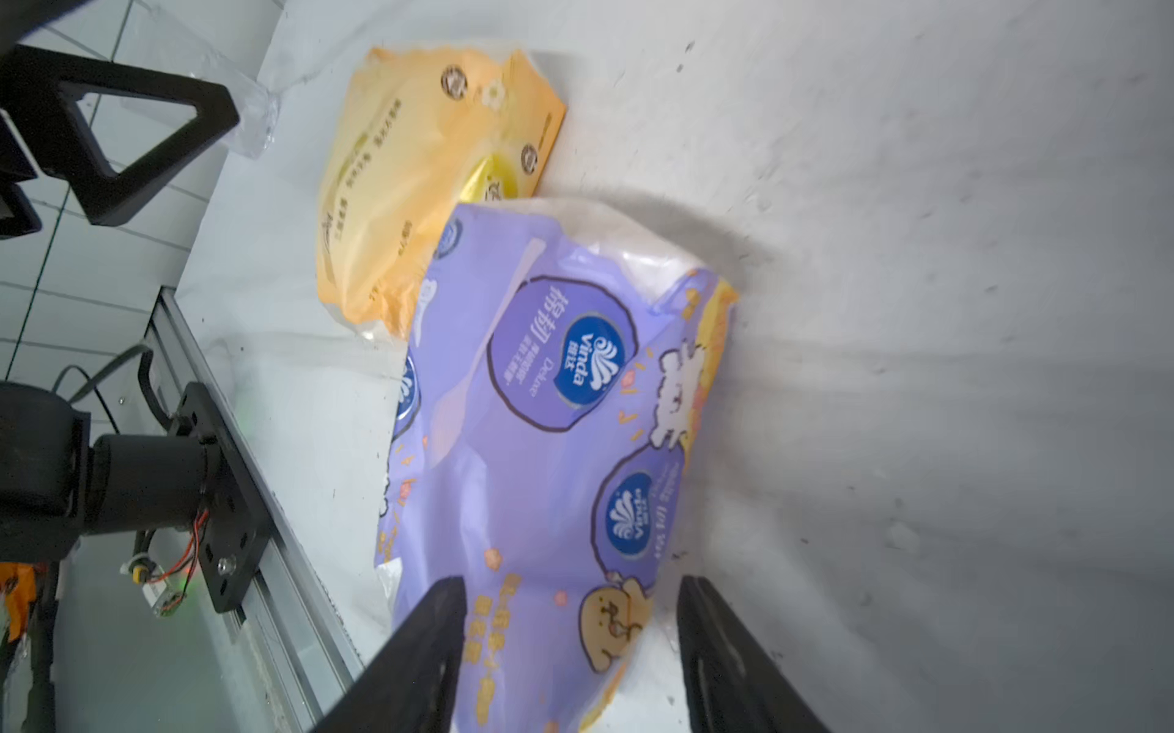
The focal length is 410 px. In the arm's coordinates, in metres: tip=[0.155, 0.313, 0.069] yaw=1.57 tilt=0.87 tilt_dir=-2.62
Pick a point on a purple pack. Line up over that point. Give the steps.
Purple pack: at (557, 407)
Where the gripper would land: (598, 591)
Error right in the image ≈ -0.009 m
Error up in the image ≈ 0.044 m
Image right, in the arm's axes = (cos(yaw), sin(yaw)) = (cos(1.57), sin(1.57)) = (0.001, 1.000)
Image up, in the arm's axes = (-sin(yaw), cos(yaw)) = (-1.000, 0.001)
Move = error right · image right + error up · image up = -0.009 · (0.001, 1.000) + 0.044 · (-1.000, 0.001) = (-0.044, -0.009) m
New position = tip + move = (0.155, 0.313) + (-0.044, -0.009) = (0.111, 0.304) m
Length of the move = √((-0.044)² + (-0.009)²) = 0.045 m
Lined up already (within 0.02 m)? 0.045 ≥ 0.02, so no
